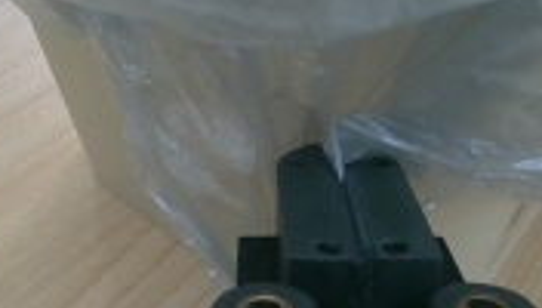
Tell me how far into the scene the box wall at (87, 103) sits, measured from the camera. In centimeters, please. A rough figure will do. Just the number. 19
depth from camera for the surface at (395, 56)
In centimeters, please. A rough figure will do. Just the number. 10
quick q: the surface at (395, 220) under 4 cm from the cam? nope
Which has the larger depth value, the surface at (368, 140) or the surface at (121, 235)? surface at (121, 235)
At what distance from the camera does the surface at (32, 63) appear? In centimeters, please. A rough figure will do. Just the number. 27
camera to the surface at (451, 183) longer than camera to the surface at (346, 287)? yep
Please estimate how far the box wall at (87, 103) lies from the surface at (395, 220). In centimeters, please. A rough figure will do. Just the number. 13
